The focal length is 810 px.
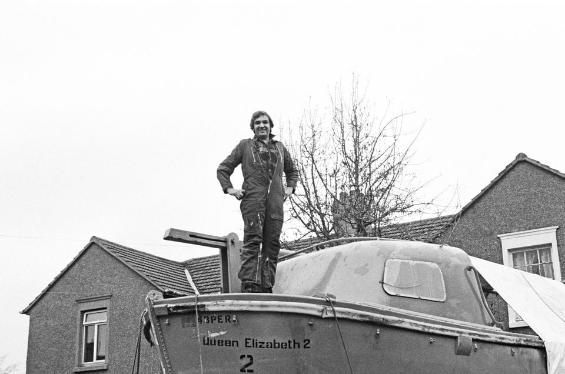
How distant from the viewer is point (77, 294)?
23.6 metres

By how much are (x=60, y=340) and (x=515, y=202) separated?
43.3 feet

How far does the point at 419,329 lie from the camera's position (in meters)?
8.08

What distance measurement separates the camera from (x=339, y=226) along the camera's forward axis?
59.6 feet

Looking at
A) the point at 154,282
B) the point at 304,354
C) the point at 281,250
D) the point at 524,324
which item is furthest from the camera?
the point at 154,282

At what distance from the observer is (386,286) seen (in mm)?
8672

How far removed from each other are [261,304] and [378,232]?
1060 centimetres

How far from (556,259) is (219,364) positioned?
513 inches

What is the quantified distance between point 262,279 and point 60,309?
16453 millimetres

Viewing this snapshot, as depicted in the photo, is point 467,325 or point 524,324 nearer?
point 467,325

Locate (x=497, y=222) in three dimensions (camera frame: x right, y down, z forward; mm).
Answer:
(5254, 870, 19891)

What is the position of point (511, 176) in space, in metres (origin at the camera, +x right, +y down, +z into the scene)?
(5.64, -0.27, 20.08)

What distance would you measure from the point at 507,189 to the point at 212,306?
13829mm

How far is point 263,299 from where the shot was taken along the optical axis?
25.0ft

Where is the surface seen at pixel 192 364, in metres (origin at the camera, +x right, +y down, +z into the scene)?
(-0.88, 1.73, 7.92)

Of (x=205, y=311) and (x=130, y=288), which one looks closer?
(x=205, y=311)

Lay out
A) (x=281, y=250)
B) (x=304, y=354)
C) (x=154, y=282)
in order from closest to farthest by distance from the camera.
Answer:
(x=304, y=354) < (x=281, y=250) < (x=154, y=282)

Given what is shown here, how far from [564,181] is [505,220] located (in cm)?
167

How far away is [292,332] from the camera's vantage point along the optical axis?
7.60m

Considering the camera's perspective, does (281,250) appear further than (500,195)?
No

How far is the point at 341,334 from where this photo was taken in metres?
7.65

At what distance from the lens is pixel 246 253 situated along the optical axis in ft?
28.0

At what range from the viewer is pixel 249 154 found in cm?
884
